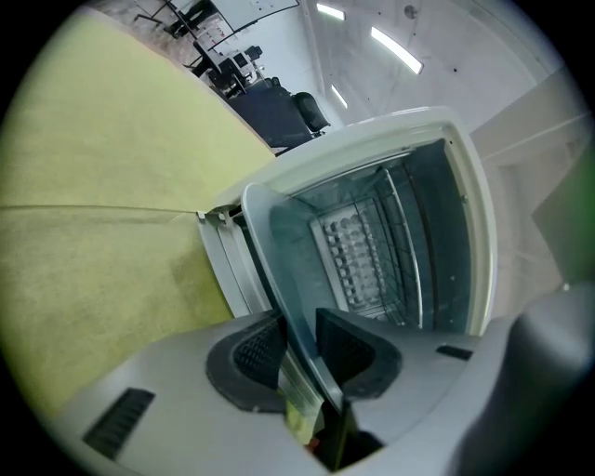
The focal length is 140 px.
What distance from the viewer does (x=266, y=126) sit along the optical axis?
706 mm

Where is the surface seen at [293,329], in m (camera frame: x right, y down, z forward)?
(-0.004, 0.066, 0.094)

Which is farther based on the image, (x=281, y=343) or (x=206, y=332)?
(x=281, y=343)

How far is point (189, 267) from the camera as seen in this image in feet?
0.330

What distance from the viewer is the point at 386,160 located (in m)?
0.105

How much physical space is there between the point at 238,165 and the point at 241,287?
0.224 meters

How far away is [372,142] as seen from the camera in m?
0.086

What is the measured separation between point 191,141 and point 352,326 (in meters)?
0.252

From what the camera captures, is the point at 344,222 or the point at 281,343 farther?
the point at 344,222

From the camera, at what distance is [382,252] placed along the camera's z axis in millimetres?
319

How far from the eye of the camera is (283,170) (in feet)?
0.333

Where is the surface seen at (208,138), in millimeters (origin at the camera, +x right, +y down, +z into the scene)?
(-137, -154, 165)

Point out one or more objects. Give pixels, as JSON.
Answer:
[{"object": "wire rack", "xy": [405, 235]}]

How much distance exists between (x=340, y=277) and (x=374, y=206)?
0.644 ft

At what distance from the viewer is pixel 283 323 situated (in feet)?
0.312

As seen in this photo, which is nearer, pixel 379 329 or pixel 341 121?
pixel 379 329

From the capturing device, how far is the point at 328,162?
9.7 cm

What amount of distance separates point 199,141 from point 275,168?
0.148 meters
